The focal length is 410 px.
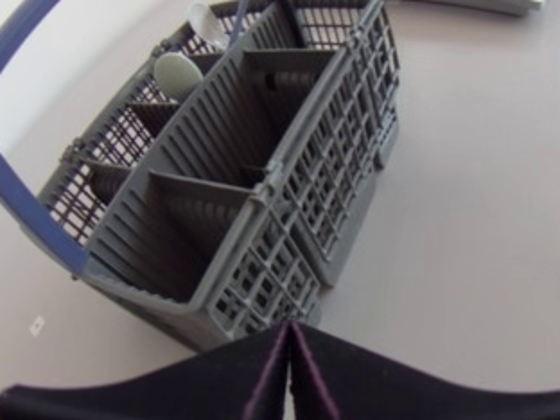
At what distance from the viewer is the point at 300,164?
0.595ft

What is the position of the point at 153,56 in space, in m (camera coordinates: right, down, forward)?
(-0.091, -0.111, 0.269)

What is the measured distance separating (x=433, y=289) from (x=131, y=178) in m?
0.180

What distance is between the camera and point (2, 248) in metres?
0.416

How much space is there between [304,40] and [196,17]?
8.3 cm

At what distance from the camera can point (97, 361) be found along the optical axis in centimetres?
27.5

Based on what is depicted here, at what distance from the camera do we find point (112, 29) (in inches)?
26.27

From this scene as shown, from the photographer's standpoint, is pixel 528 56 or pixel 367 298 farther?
pixel 528 56

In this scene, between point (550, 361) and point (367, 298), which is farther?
point (367, 298)

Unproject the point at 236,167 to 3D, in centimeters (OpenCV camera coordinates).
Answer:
(-2.7, -2.6, 25.1)

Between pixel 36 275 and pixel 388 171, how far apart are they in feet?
1.143

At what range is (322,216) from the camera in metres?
0.212

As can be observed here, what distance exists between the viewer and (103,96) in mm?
542

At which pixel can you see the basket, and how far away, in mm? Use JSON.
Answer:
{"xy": [289, 201], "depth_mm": 178}

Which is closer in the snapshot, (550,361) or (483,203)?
(550,361)

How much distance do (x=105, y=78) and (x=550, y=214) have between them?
61.4 cm

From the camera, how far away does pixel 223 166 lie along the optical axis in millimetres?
243

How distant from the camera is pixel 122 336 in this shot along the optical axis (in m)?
0.282
